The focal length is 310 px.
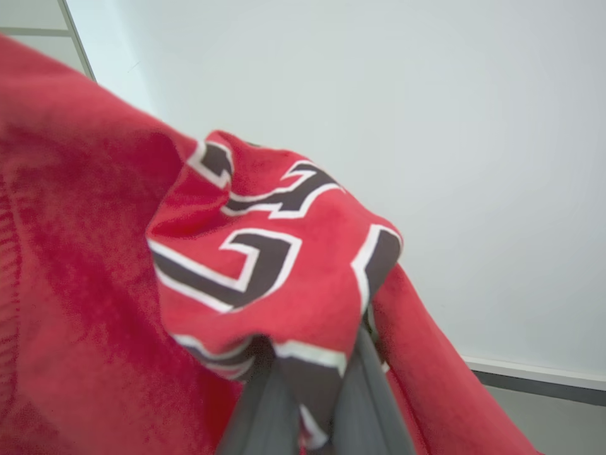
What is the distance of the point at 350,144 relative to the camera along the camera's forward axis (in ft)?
2.02

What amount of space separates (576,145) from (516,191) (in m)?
0.10

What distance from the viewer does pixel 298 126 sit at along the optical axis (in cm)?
61.8

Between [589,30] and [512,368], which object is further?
[512,368]

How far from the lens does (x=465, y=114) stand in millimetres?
485

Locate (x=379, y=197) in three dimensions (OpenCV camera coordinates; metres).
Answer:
(0.156, -0.061, 0.626)

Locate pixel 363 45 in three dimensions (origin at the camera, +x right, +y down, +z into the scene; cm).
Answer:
(10.3, -30.6, 53.2)

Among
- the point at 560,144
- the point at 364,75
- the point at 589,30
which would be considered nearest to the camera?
the point at 589,30

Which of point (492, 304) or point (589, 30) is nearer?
point (589, 30)

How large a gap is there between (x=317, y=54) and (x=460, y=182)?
0.34 metres

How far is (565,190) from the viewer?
0.45 m

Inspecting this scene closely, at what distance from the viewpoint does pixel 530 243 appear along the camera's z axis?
0.50m

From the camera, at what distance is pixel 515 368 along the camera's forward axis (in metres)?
0.59

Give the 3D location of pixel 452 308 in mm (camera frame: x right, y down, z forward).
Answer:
(322, 175, 634)

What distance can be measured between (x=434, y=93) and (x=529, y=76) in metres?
0.13

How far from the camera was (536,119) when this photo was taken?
0.43 metres

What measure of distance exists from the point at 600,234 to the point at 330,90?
50.8 cm

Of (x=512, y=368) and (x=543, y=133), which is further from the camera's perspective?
(x=512, y=368)

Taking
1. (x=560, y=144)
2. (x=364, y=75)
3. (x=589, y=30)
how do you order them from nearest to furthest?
(x=589, y=30), (x=560, y=144), (x=364, y=75)

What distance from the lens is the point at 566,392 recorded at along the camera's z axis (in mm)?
531

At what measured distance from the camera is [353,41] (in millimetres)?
537

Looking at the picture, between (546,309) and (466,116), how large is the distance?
0.38 meters

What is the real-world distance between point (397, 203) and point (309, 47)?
0.32m
